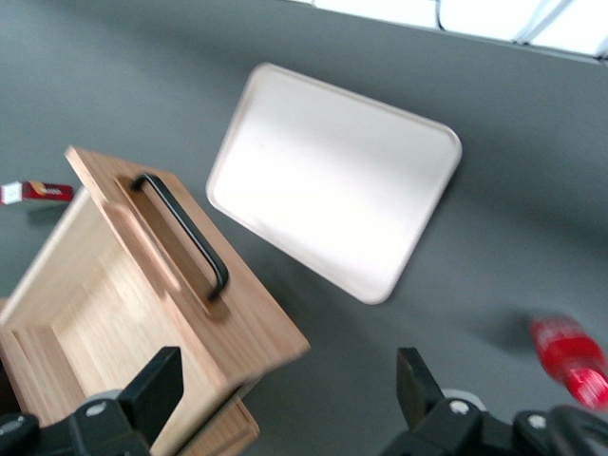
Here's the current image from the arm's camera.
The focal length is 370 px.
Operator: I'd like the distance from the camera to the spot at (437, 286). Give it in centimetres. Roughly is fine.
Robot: 49 centimetres
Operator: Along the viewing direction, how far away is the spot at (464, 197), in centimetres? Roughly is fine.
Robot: 48 centimetres
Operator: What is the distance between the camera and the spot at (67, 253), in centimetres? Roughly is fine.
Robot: 46 centimetres
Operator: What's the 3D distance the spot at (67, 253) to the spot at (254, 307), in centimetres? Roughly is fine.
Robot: 27 centimetres
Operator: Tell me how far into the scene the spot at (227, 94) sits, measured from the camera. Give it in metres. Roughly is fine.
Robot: 0.66 metres
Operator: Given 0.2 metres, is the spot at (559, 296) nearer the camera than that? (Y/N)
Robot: N
